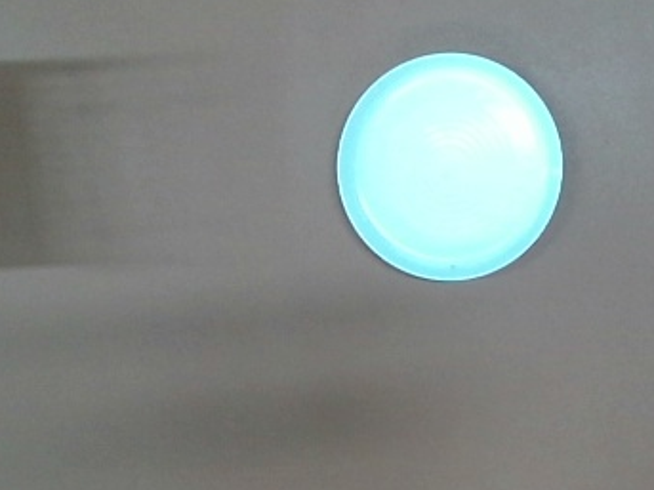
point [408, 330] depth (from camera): 63.9cm.
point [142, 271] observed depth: 67.1cm.
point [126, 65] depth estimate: 65.6cm.
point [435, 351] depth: 63.7cm.
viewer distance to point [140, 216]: 66.7cm.
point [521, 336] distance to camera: 62.4cm.
